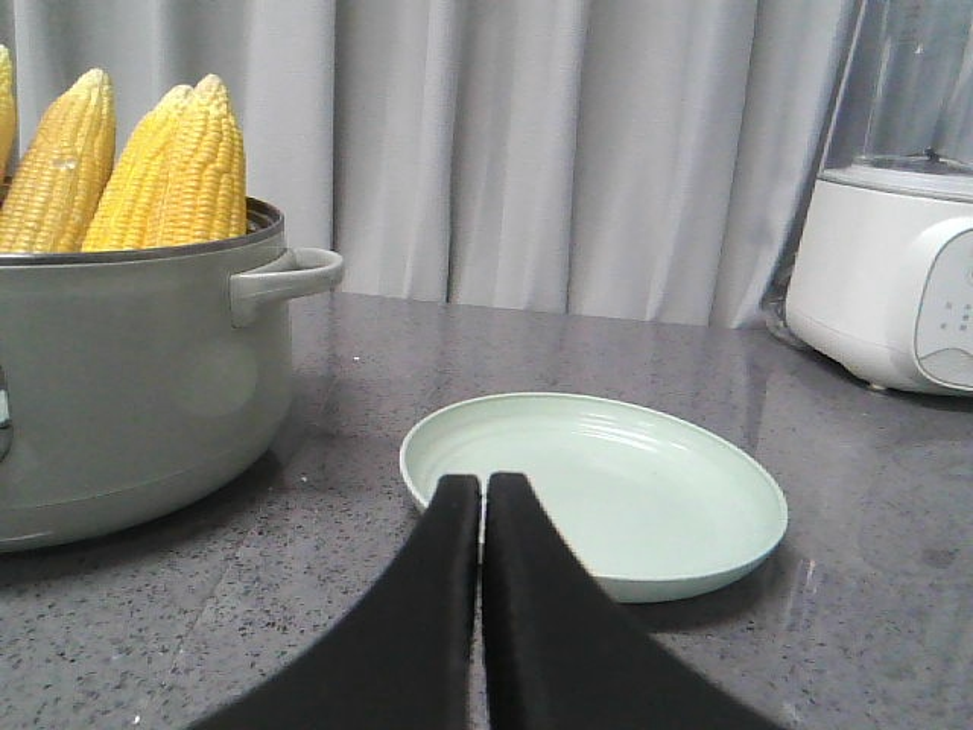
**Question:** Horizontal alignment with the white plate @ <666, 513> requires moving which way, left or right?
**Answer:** right

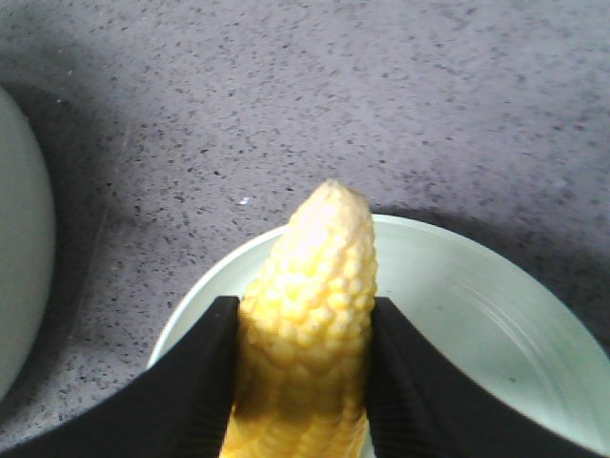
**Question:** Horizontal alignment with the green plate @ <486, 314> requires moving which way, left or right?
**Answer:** right

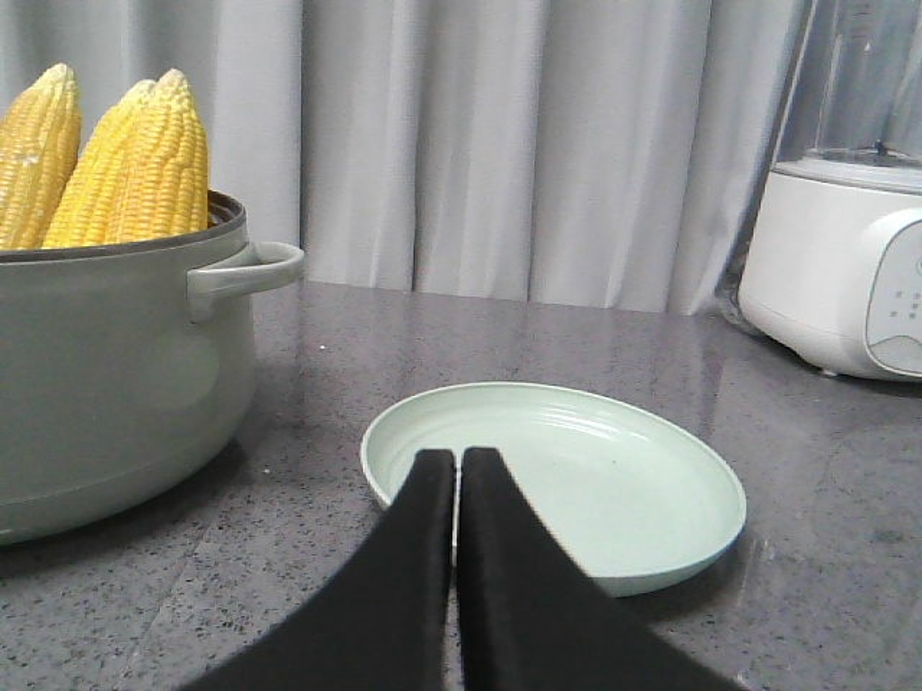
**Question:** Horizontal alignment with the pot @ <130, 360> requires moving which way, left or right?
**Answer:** left

